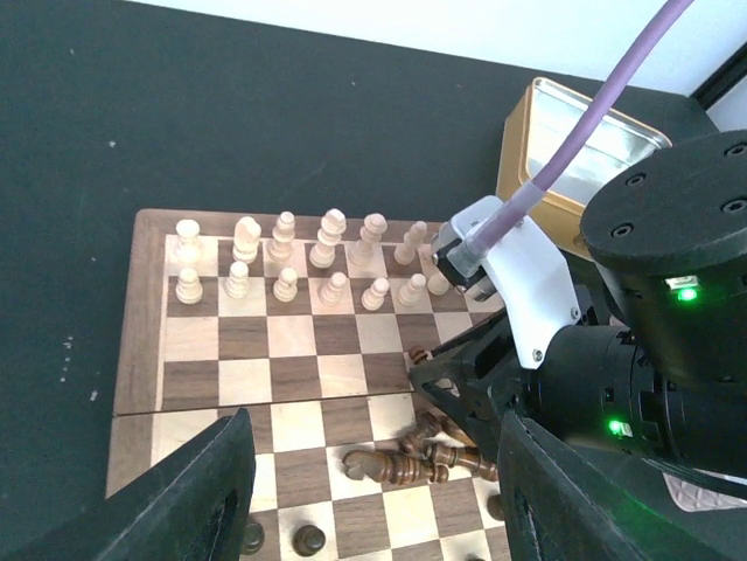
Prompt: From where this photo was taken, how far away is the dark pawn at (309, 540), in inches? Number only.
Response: 9.4

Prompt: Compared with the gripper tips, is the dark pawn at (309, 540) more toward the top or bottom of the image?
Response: bottom

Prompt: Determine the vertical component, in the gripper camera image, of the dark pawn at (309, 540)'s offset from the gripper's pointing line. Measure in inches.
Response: down: 6.0

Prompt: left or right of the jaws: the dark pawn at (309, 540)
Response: left

